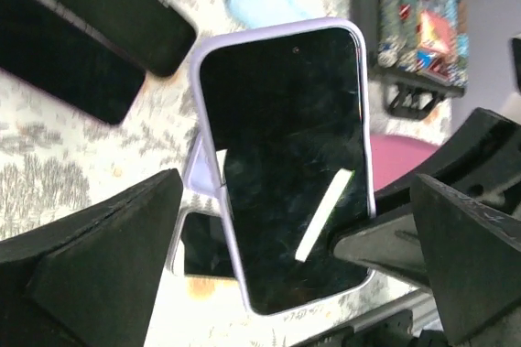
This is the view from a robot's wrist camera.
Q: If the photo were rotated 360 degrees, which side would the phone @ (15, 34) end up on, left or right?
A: Left.
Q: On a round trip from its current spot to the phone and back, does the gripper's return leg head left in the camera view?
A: No.
